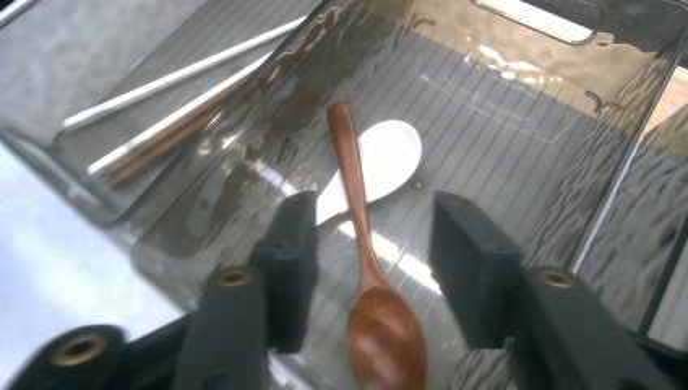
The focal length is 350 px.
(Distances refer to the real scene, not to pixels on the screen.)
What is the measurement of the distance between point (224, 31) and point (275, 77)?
0.454 ft

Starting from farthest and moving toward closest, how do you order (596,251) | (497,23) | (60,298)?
(497,23), (60,298), (596,251)

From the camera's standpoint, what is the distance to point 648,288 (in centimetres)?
13.7

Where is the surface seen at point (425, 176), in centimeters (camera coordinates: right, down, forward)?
(5.5, -1.3, 23.2)

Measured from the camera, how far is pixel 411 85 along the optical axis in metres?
0.258

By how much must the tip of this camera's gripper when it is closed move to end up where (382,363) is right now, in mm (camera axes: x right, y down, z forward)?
(11, 76, 65)

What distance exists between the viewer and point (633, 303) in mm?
139

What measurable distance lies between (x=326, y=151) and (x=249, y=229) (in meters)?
0.073

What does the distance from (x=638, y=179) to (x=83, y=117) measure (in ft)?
1.211

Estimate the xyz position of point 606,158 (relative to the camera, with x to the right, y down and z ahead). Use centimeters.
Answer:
(12.7, -1.8, 16.9)

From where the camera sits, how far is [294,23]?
285 mm

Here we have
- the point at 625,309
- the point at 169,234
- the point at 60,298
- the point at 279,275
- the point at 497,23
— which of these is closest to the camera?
the point at 279,275

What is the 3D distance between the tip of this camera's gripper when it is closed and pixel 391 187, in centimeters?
10.6

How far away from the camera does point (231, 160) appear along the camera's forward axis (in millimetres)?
190

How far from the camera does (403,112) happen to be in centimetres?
25.0

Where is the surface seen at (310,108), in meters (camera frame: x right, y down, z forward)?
(-0.022, -0.060, 0.238)

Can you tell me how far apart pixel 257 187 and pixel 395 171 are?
0.092m

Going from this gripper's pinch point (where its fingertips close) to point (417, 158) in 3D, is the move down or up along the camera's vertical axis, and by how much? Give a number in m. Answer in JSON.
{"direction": "up", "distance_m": 0.031}

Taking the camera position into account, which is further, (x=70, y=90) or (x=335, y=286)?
(x=70, y=90)

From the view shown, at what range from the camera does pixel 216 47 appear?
283mm

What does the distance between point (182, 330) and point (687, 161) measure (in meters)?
0.224

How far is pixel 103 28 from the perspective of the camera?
24.7 cm

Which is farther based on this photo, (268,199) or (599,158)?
(268,199)

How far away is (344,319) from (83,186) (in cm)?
19.1

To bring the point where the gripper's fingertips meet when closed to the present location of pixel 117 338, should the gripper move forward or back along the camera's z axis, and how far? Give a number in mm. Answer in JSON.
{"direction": "back", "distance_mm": 53}

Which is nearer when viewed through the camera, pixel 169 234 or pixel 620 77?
pixel 169 234

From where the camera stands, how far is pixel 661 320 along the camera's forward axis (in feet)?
0.636
